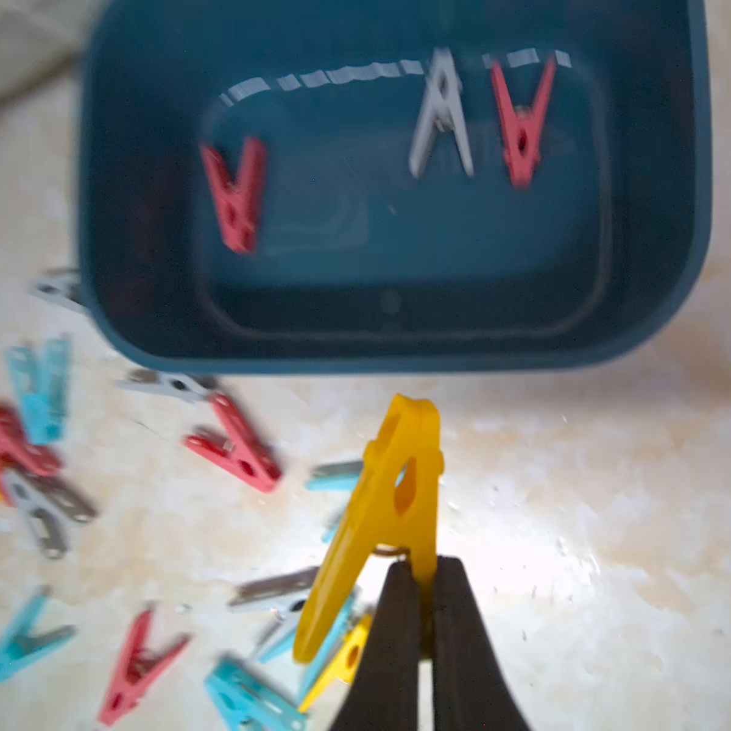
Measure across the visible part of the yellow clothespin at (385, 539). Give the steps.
Real span ≈ 2.2 cm
Edge pixels: (340, 522), (436, 559)
Apparent span = √((436 - 340)² + (559 - 522)²) = 103 px
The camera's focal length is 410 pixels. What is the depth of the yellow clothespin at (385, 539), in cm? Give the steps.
Depth = focal length × real span / apparent span = 410 × 2.2 / 103 = 8.8 cm
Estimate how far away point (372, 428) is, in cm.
21.7
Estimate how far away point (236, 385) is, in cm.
22.8
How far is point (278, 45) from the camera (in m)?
0.212
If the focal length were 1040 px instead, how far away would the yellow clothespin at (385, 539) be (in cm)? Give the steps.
Depth = focal length × real span / apparent span = 1040 × 2.2 / 103 = 22.2 cm
